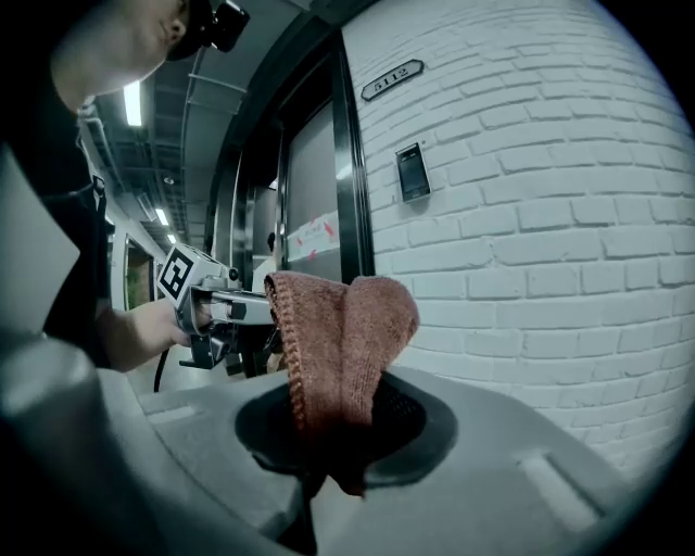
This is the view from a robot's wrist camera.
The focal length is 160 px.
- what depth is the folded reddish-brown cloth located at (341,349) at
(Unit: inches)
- It's roughly 3.0 inches from the lens.
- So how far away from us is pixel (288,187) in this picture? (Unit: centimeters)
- It's roughly 126.2 centimeters from the lens.
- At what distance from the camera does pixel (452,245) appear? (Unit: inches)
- Maybe 13.0 inches.
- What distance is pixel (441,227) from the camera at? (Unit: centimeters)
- Approximately 34.3 centimeters.
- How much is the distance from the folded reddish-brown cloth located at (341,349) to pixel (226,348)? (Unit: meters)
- Roughly 0.195 meters in a straight line.
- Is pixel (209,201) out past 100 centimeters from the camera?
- yep
